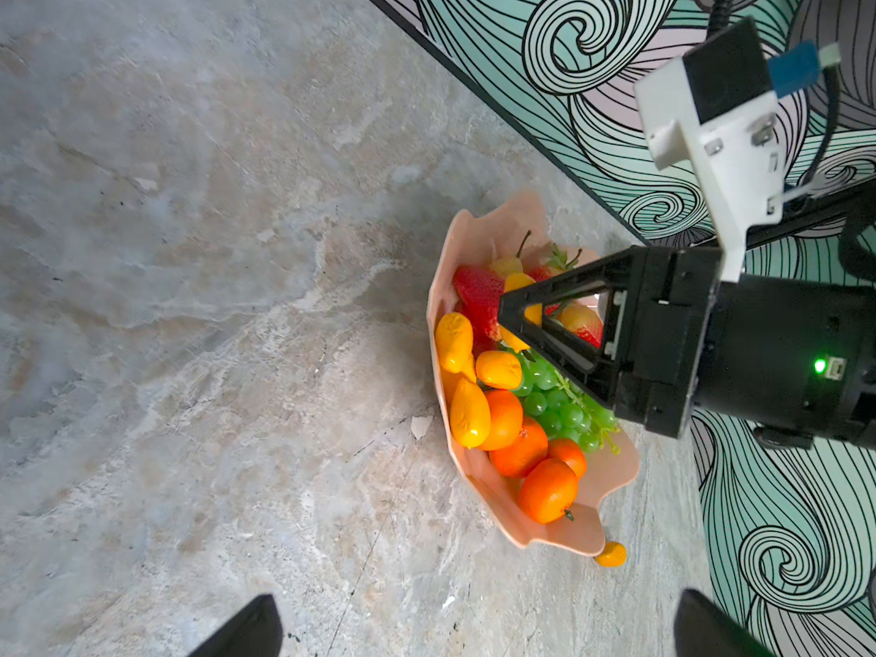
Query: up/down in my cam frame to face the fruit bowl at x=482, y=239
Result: up
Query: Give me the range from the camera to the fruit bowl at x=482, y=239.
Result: 29.9 cm
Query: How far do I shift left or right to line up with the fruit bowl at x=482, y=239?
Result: right: 0.6 cm
